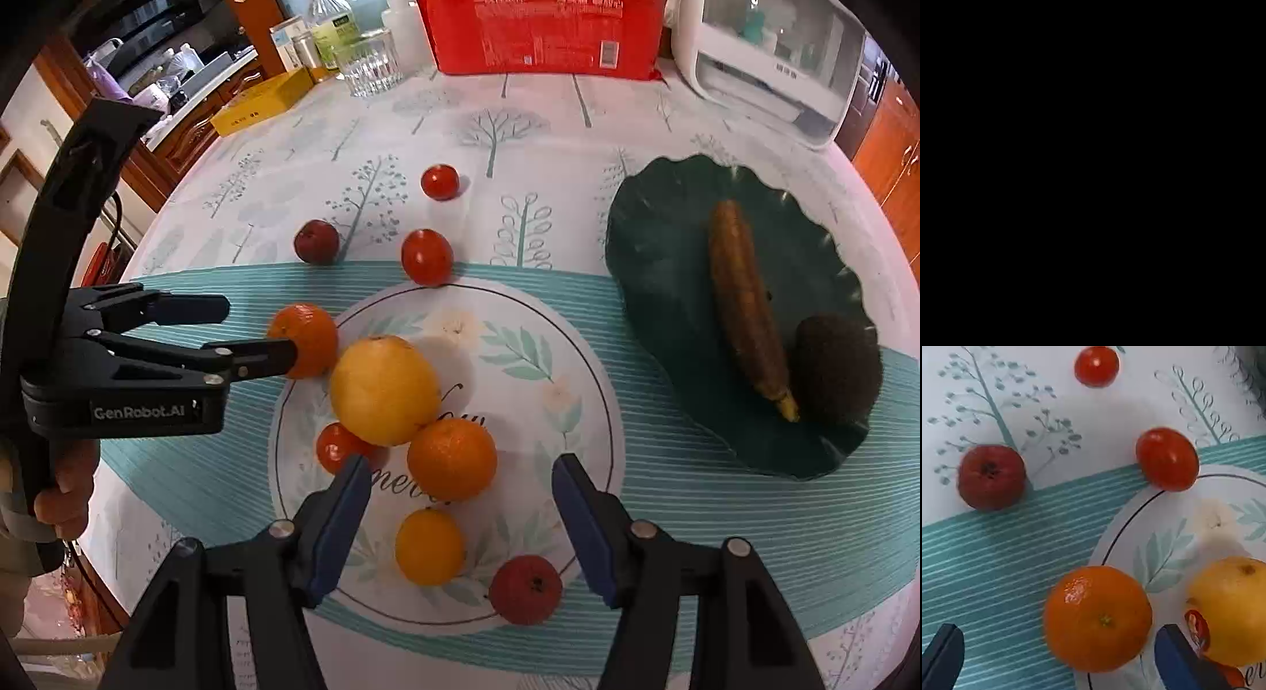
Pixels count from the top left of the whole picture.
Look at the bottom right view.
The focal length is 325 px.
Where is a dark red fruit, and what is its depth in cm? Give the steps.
Location: (991, 478)
Edge pixels: (956, 478), (1026, 478)
Apparent size = 1026 - 956 = 70 px
Real size ≈ 3.2 cm
Distance = focal length × real size / apparent size = 325 × 3.2 / 70 = 14.9 cm
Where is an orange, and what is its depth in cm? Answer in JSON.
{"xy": [1098, 619], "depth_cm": 12.0}
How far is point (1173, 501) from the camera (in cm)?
17.2
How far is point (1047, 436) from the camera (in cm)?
17.7
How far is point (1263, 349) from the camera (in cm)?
18.8
